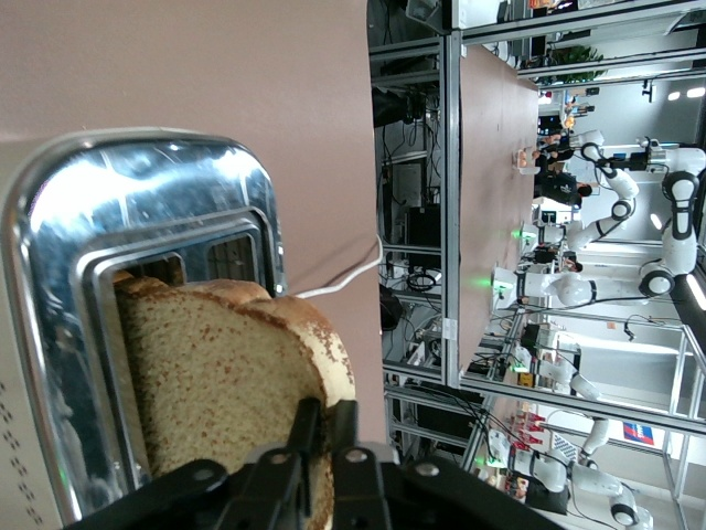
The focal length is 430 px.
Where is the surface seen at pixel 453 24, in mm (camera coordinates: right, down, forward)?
(284, -699, 1225)

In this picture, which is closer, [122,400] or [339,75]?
[122,400]

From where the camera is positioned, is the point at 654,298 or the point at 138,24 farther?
the point at 654,298

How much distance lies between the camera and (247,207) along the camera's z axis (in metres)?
0.242

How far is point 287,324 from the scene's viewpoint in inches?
6.14

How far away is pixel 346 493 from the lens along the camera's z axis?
0.096 metres

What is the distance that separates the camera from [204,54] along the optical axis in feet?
1.402

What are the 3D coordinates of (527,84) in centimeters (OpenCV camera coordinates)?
(99.9, -105.7, 245.9)

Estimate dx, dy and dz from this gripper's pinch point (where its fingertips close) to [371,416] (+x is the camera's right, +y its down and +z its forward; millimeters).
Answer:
(42, 244, 699)

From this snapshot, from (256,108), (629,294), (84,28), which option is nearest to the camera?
(84,28)

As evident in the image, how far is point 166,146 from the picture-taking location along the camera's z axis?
193 mm

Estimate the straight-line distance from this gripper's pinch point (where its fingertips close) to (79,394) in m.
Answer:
0.099

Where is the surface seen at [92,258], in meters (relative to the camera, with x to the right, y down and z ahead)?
(-0.104, -0.003, 0.167)

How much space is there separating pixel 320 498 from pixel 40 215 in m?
0.140

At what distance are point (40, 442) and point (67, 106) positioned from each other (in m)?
0.261

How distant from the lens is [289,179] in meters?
0.567

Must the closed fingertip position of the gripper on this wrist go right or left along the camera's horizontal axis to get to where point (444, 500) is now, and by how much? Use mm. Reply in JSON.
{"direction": "right", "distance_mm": 31}

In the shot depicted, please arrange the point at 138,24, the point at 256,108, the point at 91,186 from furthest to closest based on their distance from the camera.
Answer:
the point at 256,108 > the point at 138,24 > the point at 91,186

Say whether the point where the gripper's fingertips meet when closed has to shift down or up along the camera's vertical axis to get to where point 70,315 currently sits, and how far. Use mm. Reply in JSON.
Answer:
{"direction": "up", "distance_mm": 41}

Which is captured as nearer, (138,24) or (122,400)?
(122,400)

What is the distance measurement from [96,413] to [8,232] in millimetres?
78

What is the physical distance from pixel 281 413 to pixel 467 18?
1425 mm

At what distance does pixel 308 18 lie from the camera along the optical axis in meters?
0.574

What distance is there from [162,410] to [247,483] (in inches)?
4.23

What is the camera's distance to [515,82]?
6.835 feet

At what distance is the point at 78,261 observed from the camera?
0.163 metres

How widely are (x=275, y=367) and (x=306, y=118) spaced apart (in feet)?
1.621
